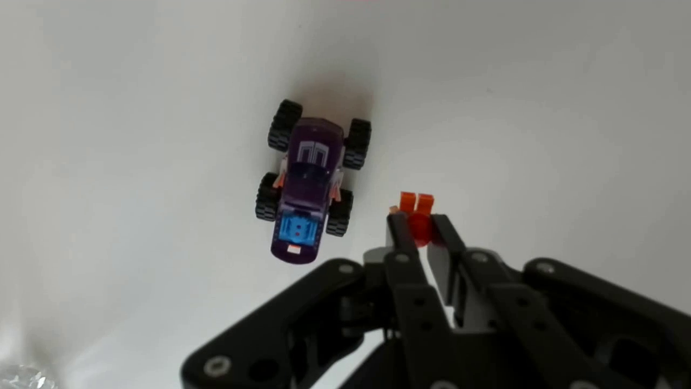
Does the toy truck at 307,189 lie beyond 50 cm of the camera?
no
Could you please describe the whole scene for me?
A dark purple toy monster truck with big black wheels and a blue part sits on a plain white surface. Next to it, a black gripper holds a small orange-red object between its fingers. A bit of clear, shiny material is visible in the bottom left corner.
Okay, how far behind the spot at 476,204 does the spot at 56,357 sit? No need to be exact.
Estimated 4 cm.
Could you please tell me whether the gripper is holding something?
Yes, it is.
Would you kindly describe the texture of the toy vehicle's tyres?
Chunky, knobbly tread
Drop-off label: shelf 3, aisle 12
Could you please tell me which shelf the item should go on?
Shelf 3
